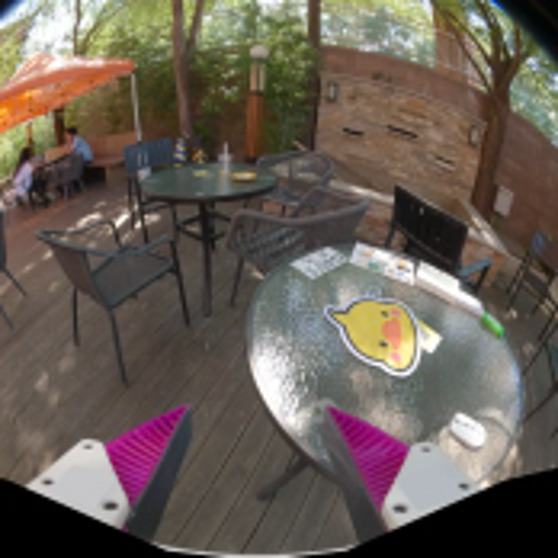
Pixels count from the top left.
Measure the straight-line distance from the point at (235, 399) to the wooden deck at pixel (43, 399). Answer in a sentence.
The vector from the point at (235, 399) to the wooden deck at pixel (43, 399) has a length of 105.1 centimetres.
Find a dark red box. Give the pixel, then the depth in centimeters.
The camera can't see the dark red box from here.
ok so the point at (197, 408) and the point at (197, 290), which one is further away from the camera in this shot
Answer in a sentence.
In this photo, of the point at (197, 408) and the point at (197, 290), the more distant one is the point at (197, 290).
